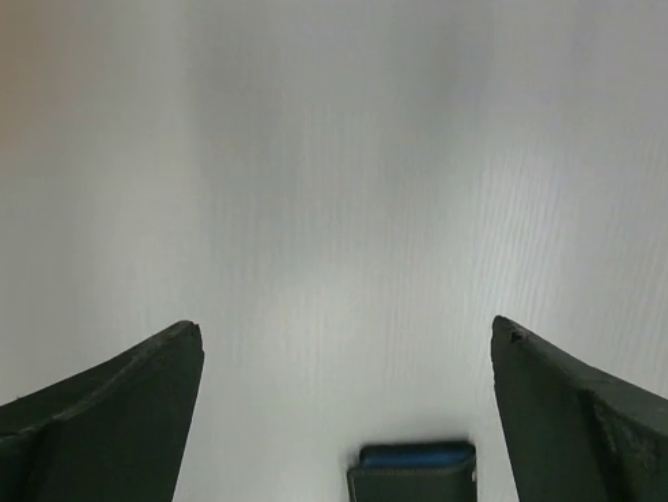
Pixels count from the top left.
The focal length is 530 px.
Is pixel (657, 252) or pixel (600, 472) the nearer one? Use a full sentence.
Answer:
Depth-wise, of pixel (657, 252) and pixel (600, 472), the nearer is pixel (600, 472).
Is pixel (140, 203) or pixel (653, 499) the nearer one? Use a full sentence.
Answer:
Depth-wise, of pixel (140, 203) and pixel (653, 499), the nearer is pixel (653, 499).
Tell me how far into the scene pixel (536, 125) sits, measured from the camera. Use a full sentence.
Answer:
Along the camera's viewing axis, pixel (536, 125) is 26.7 cm out.
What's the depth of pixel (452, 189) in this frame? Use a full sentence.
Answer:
The range from the camera to pixel (452, 189) is 27.6 cm.
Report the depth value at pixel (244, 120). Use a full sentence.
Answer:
The z-distance from the camera to pixel (244, 120) is 26.5 cm.
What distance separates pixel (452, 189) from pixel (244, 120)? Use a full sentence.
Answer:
The estimated distance from pixel (244, 120) to pixel (452, 189) is 11.1 cm.
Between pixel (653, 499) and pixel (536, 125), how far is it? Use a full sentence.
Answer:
The segment joining pixel (536, 125) and pixel (653, 499) has a length of 22.9 cm.
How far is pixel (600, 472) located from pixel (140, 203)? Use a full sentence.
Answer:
A string stretched from pixel (600, 472) to pixel (140, 203) would measure 24.8 cm.
